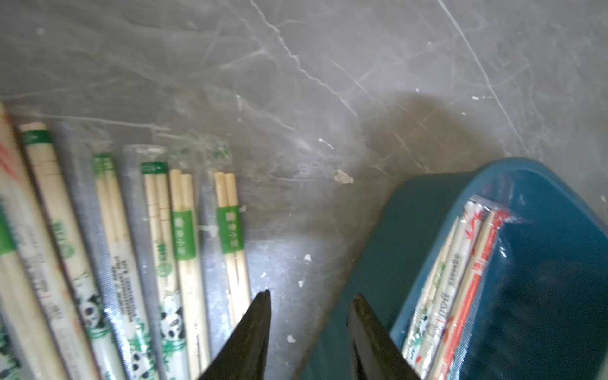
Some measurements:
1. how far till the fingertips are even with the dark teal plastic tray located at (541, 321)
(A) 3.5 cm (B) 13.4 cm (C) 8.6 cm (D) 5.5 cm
A
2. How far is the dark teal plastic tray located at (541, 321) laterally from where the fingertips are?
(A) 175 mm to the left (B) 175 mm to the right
B
